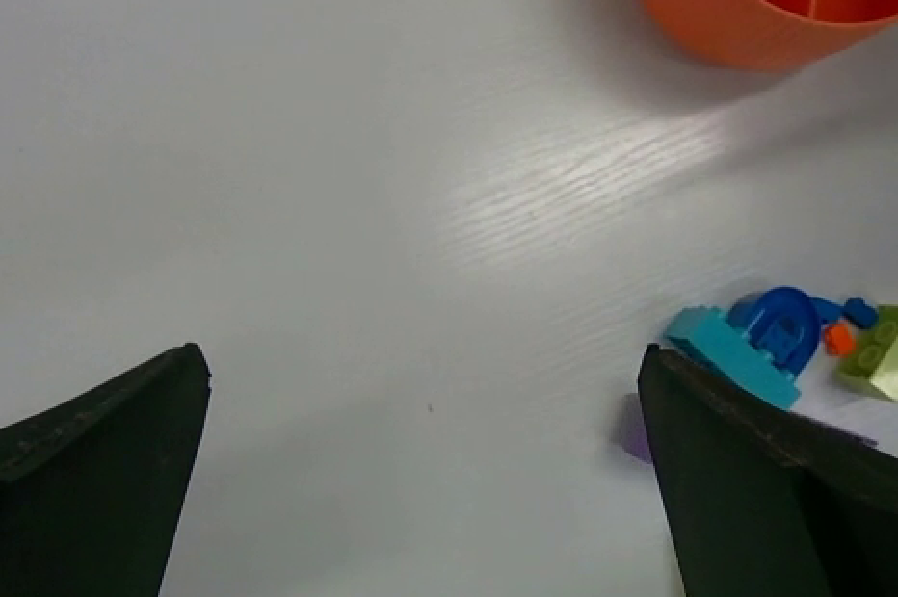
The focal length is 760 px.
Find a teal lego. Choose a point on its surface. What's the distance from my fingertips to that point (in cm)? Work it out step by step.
Where the fingertips would meet: pixel (420, 364), depth ≈ 14.9 cm
Teal lego: pixel (702, 332), depth ≈ 36.8 cm
Ahead = object depth − fingertip depth = 36.8 − 14.9 = 21.9 cm
Right of the fingertips ≈ 12.8 cm
Down from the fingertips ≈ 1.2 cm
Total distance = √(ahead² + right² + down²) = √(21.9² + 12.8² + 1.2²) = 25.4 cm
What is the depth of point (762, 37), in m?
0.332
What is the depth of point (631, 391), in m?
0.393
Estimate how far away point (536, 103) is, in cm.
39.2
